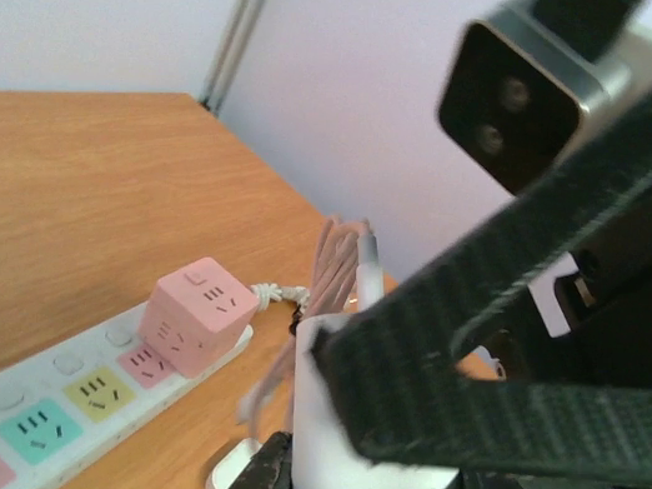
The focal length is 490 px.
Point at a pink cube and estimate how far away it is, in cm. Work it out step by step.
Pixel: (199, 310)
Edges: (160, 353), (230, 275)
Size in pixels = √((230 - 160)² + (353 - 275)²) = 105 px
True size ≈ 7.9 cm
Distance from the camera = focal length × true size / size in pixels = 490 × 7.9 / 105 = 36.9 cm
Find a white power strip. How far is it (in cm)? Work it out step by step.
Pixel: (66, 404)
Edges: (50, 347), (118, 440)
Size in pixels = √((118 - 50)² + (440 - 347)²) = 115 px
True size ≈ 8.0 cm
Distance from the camera = focal length × true size / size in pixels = 490 × 8.0 / 115 = 34.1 cm
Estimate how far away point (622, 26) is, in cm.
11.5
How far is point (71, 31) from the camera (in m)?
0.55
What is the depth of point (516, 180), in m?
0.14
